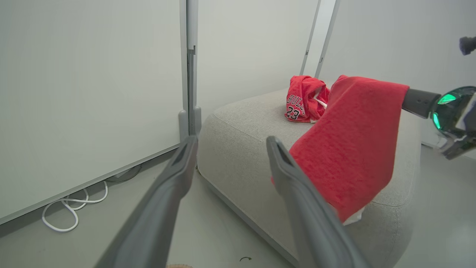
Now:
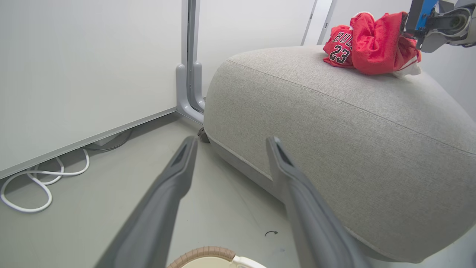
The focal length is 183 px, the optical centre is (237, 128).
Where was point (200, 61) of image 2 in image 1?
[200, 105]
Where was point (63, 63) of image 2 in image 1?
[92, 121]
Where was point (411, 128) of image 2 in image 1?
hidden
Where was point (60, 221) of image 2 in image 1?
[82, 240]
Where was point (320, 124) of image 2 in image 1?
[269, 172]
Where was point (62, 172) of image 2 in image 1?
[87, 200]
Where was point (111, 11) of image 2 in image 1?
[127, 81]
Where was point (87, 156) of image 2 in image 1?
[106, 187]
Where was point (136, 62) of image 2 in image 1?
[145, 113]
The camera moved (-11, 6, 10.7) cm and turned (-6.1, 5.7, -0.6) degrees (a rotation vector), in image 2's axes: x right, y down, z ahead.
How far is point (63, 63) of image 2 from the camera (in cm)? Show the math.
In image 1: (92, 121)
Lens distortion: too large to triangulate
Estimated depth ≈ 37.5 cm
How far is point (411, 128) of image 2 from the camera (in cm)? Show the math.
In image 1: hidden, so can't triangulate
Estimated depth ≈ 25.1 cm
